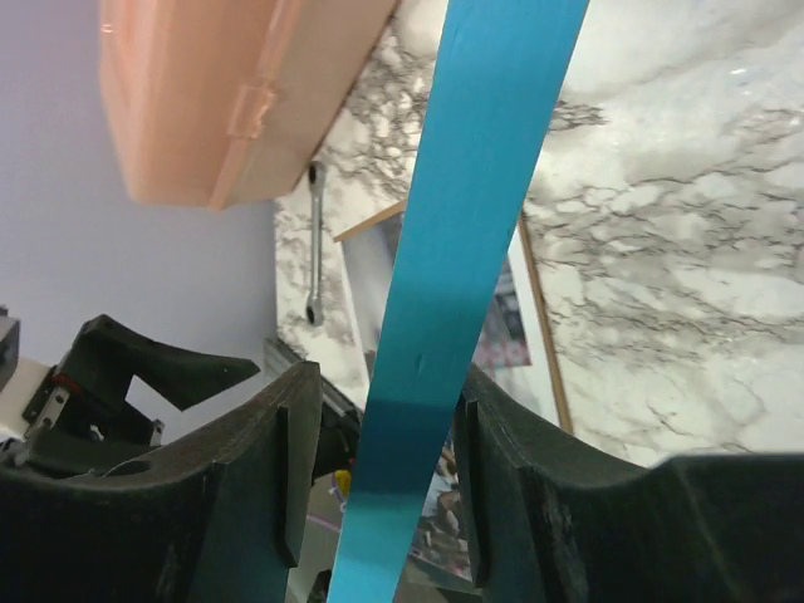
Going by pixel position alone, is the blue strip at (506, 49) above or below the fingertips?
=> above
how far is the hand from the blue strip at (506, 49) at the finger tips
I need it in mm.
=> about 94 millimetres
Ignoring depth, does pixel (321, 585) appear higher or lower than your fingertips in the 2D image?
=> lower
